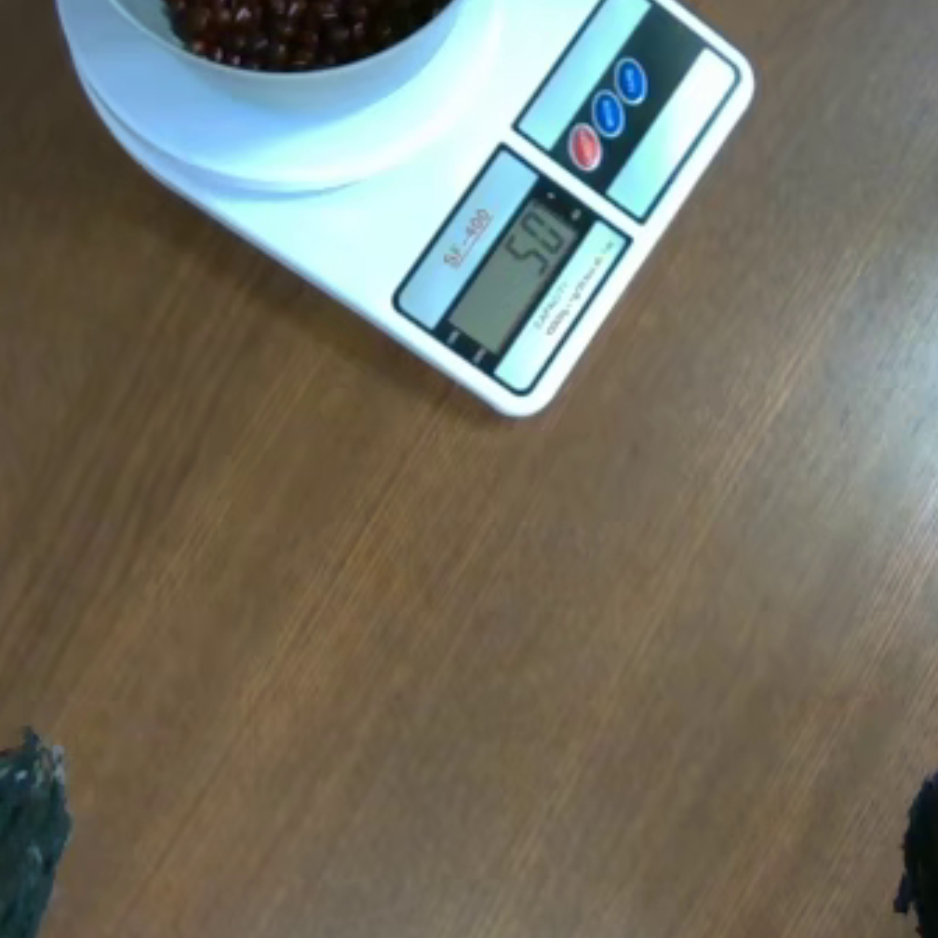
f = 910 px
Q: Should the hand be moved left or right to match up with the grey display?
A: right
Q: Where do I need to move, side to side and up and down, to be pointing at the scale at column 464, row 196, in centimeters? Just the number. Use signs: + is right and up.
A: [-1.2, +2.6]
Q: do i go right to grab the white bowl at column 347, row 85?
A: No
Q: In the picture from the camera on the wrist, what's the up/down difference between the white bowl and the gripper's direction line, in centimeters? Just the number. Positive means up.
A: +6.3
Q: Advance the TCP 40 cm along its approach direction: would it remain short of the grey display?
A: No
